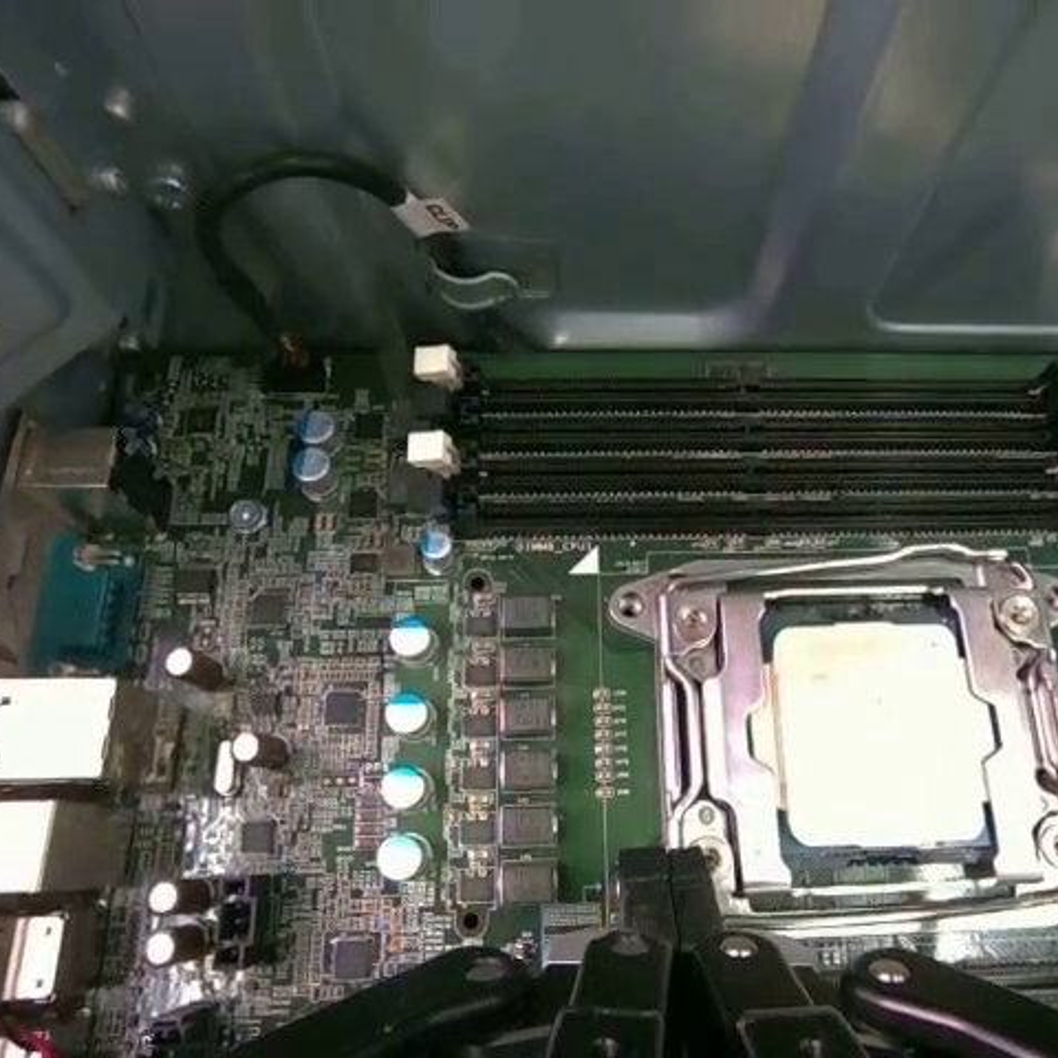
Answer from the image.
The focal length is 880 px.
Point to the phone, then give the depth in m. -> There isn't a phone in this view.
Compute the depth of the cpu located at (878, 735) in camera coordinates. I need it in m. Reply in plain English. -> The camera is separated from the cpu located at (878, 735) by 0.171 metres.
